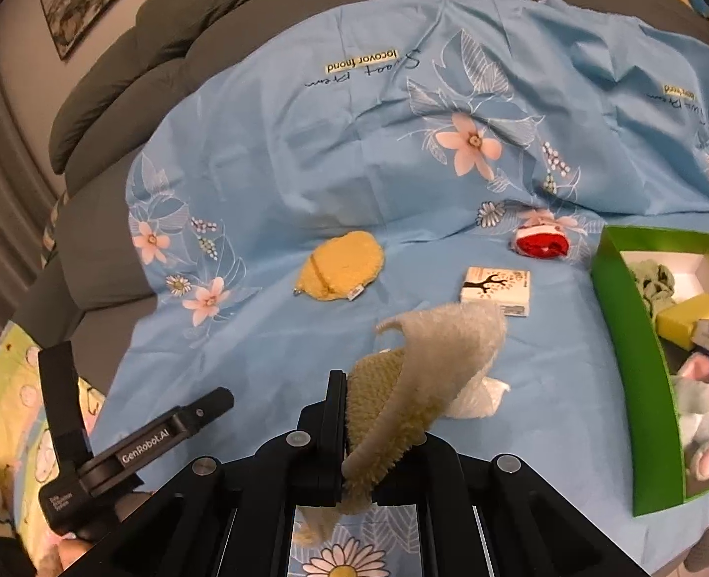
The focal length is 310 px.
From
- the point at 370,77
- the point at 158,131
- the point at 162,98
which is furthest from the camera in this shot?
the point at 162,98

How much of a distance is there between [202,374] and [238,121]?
0.380m

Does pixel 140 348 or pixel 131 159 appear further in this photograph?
pixel 131 159

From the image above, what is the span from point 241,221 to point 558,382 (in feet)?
1.632

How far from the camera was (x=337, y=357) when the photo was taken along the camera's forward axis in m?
0.333

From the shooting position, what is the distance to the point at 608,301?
233mm

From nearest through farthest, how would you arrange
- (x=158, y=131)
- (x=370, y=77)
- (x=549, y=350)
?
(x=549, y=350), (x=370, y=77), (x=158, y=131)

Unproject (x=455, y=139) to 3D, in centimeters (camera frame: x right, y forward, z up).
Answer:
(13.0, 34.7, 19.3)

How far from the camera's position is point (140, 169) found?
0.461 m

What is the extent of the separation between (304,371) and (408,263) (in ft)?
0.642

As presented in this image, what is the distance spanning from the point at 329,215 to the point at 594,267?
36.7 cm

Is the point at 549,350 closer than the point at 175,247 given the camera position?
Yes

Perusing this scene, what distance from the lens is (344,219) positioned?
454 millimetres

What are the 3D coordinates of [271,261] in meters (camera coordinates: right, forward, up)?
(-0.145, 0.520, 0.047)

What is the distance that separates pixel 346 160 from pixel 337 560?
455 mm

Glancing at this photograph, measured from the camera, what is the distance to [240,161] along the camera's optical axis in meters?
0.428

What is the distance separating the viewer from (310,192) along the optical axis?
428 millimetres

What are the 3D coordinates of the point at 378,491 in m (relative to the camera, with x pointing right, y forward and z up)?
(0.006, 0.066, -0.052)

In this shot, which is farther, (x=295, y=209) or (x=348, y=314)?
(x=295, y=209)

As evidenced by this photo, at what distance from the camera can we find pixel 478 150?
0.343 meters

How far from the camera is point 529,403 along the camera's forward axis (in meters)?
0.221

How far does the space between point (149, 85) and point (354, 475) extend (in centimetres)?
84.4

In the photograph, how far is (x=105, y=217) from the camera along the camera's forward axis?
1.788 ft
